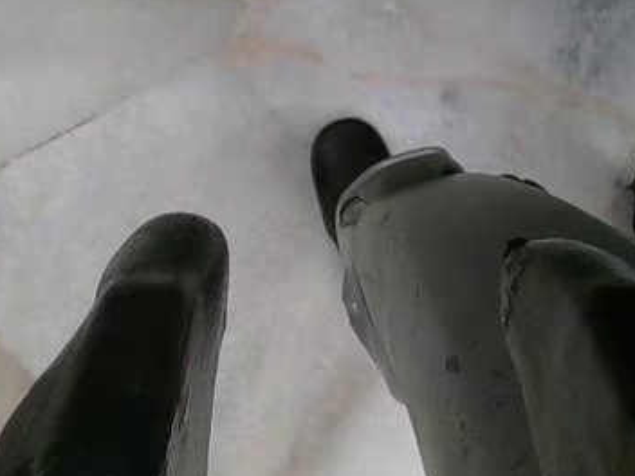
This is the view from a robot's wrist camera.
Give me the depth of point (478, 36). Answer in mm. Depth: 642 millimetres.
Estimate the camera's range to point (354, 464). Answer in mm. 692 millimetres, roughly.
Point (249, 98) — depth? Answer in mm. Somewhere near 641 millimetres.
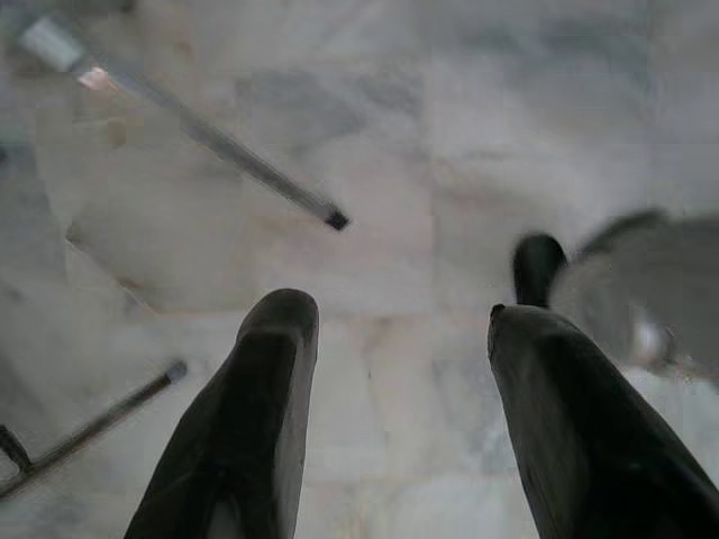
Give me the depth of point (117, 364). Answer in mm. Depth: 794 millimetres.
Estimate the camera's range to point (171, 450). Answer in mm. 73 millimetres, roughly.
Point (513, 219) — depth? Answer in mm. Somewhere near 615 millimetres.
